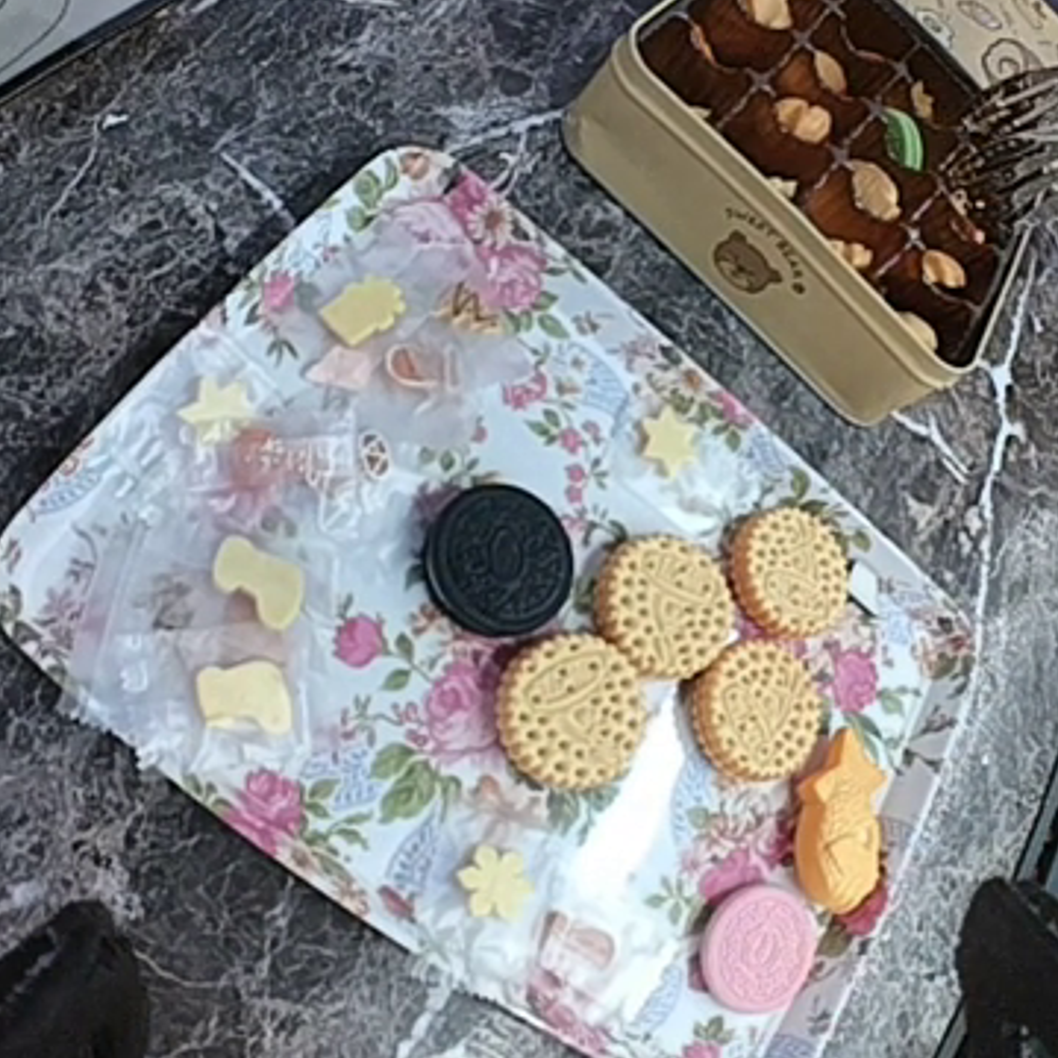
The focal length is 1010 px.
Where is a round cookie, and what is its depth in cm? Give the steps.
Pixel: (665, 612)
Opposite edges: (613, 553), (715, 655)
Size in pixels = √((715 - 613)² + (655 - 553)²) = 144 px
Real size ≈ 4.7 cm
Depth = focal length · real size / size in pixels = 1010 · 4.7 / 144 = 33.0 cm
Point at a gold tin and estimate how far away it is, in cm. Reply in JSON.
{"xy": [639, 136], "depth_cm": 35.9}
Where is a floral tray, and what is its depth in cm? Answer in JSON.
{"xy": [386, 783], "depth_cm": 27.2}
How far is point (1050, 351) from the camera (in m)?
0.482
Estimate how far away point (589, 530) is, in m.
0.327
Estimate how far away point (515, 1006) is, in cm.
25.0
